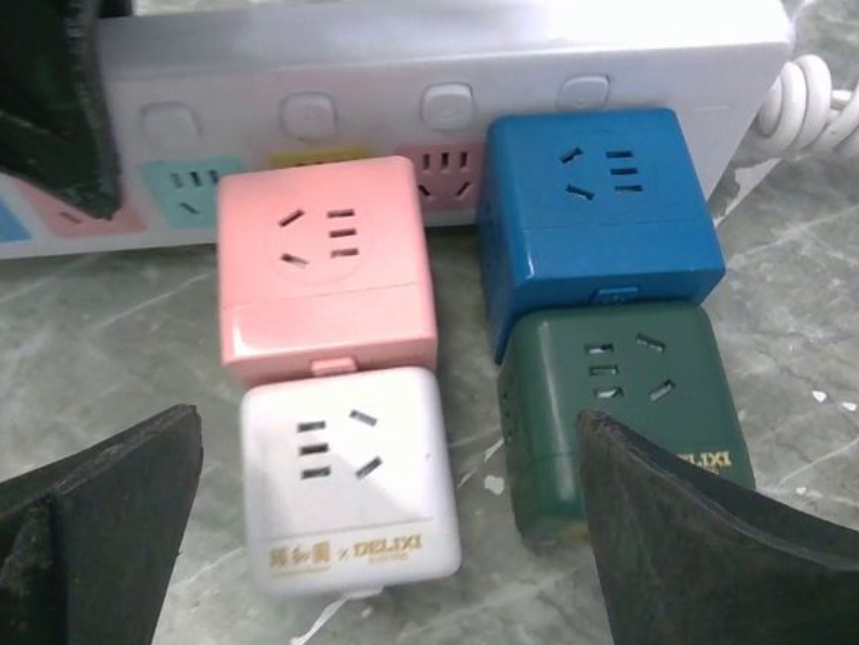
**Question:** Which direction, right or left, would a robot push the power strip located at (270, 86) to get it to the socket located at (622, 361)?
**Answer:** right

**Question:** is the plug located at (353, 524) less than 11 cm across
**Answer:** yes

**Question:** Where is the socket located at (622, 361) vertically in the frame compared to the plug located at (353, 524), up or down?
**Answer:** up

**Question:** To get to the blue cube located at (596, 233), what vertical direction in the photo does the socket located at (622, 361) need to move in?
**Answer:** up

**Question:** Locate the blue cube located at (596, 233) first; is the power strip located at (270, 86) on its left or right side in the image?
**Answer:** left

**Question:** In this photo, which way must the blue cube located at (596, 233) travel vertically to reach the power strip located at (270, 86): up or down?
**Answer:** up

